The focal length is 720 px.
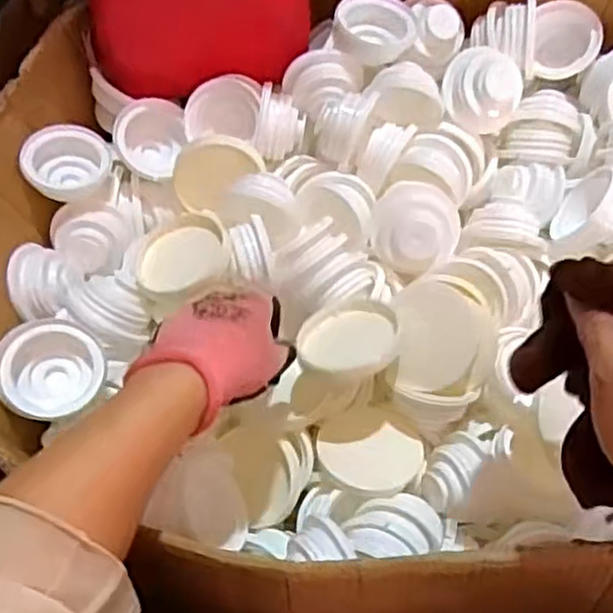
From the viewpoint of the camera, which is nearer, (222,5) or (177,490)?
(177,490)

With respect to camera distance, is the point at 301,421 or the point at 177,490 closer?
the point at 177,490

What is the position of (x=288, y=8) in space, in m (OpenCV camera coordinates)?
(-0.015, -0.253, 0.620)

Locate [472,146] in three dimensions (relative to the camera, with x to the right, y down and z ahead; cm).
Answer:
(14.9, -14.3, 64.9)

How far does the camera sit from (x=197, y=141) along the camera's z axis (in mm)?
640

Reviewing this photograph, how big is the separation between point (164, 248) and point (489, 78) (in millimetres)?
308

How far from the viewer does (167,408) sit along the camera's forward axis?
15.27 inches

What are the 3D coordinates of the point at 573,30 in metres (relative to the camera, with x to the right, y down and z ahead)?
(0.242, -0.249, 0.655)

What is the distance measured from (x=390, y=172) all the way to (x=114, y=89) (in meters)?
0.26

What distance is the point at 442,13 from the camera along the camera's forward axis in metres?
0.65

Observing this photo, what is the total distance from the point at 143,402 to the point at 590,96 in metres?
0.50

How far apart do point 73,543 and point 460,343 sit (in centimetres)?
31.5

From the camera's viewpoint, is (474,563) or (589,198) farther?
(589,198)

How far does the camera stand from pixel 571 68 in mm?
662

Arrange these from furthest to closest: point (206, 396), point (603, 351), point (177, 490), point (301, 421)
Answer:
point (301, 421) > point (177, 490) > point (206, 396) > point (603, 351)

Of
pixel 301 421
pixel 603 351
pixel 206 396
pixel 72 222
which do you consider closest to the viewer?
pixel 603 351

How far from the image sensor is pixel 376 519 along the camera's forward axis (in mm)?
513

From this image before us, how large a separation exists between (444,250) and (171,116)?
0.28 m

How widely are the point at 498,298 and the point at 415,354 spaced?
0.09 meters

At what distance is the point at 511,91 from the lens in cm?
62.2

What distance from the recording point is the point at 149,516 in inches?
19.83

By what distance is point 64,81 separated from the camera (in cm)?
65.0

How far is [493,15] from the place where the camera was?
652 mm
